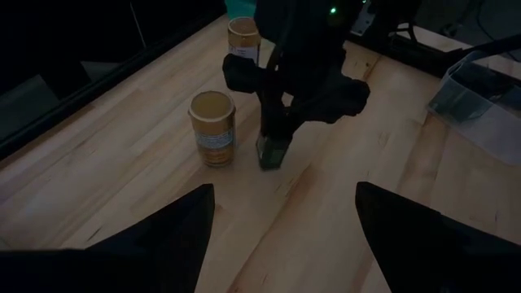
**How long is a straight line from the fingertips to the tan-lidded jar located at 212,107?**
Something like 10.0 inches.

